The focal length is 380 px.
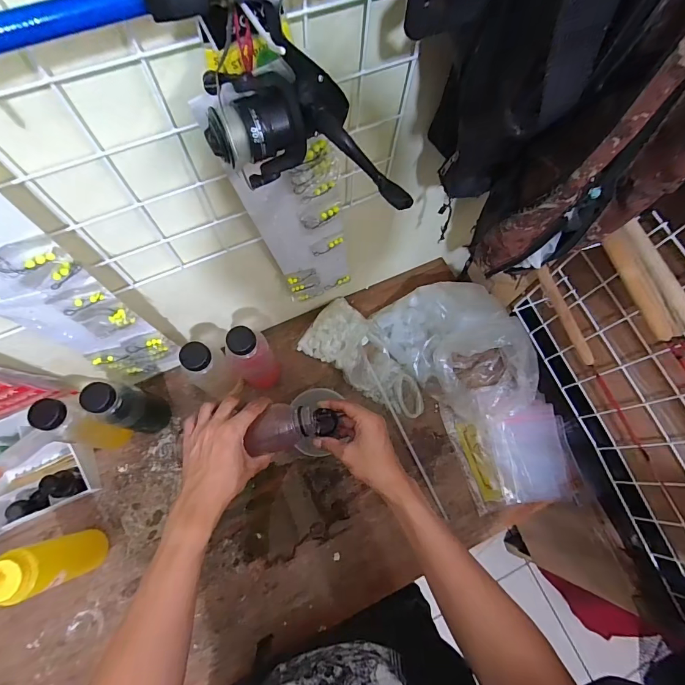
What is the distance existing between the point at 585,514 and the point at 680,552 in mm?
198

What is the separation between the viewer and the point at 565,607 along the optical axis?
1234 mm

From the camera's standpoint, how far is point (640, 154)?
0.34m

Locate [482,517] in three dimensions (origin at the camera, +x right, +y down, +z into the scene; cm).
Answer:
(23.6, 29.5, 64.9)

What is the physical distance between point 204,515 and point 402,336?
0.45m

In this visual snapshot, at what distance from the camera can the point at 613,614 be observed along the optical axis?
1.12 meters

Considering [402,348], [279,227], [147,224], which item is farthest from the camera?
[402,348]

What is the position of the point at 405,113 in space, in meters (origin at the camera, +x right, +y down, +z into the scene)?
(0.065, -0.237, 0.397)

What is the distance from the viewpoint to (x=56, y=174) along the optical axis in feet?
0.99

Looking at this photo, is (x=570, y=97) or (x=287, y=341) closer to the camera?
(x=570, y=97)

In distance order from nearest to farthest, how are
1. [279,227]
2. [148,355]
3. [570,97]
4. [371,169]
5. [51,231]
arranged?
[570,97]
[371,169]
[51,231]
[279,227]
[148,355]

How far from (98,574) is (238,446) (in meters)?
0.37

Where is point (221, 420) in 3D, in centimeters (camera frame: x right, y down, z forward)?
(-15.3, 9.8, 48.4)

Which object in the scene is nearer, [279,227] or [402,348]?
[279,227]

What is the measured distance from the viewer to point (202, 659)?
1.900ft

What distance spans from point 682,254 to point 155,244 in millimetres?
592

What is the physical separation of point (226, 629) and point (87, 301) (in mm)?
523

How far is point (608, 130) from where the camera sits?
11.35 inches

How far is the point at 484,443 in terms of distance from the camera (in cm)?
69.8

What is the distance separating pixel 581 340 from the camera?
624 mm

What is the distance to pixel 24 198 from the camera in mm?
303

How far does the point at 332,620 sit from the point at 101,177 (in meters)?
0.66

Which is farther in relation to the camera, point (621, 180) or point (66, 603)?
point (66, 603)
